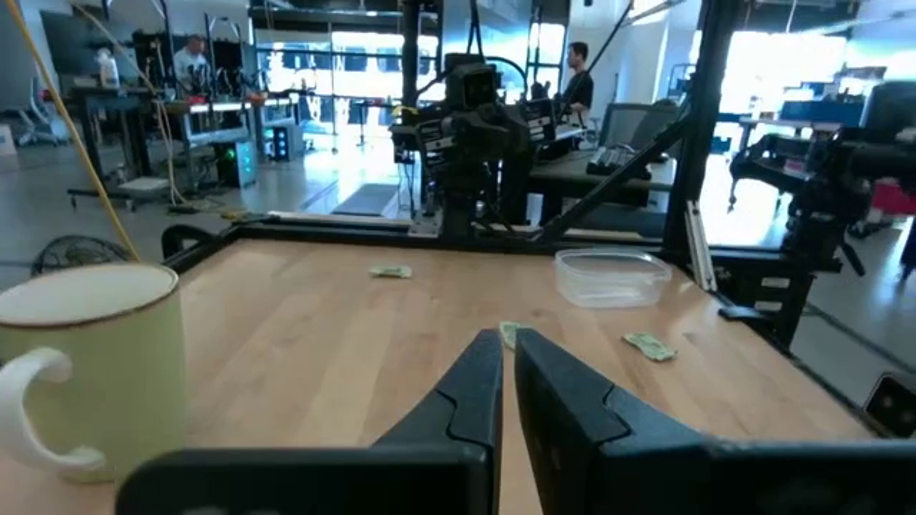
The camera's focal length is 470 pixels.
Question: How far would my fingertips travel in a straight line to get to the mug @ (x=93, y=398)?
Answer: 29.4 centimeters

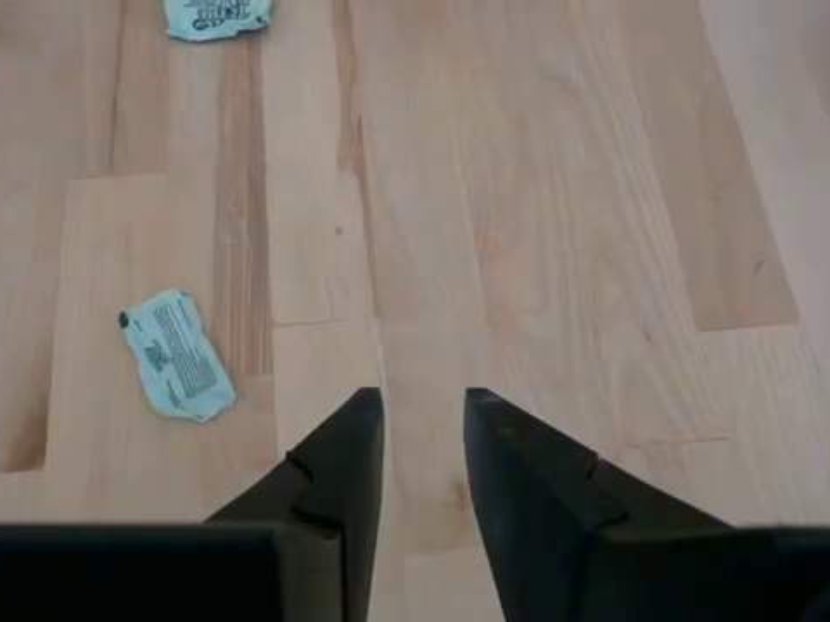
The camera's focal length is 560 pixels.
Question: How far would my fingertips travel in a straight line to get to the pale green paper packet @ (x=184, y=379)?
Answer: 15.0 centimeters

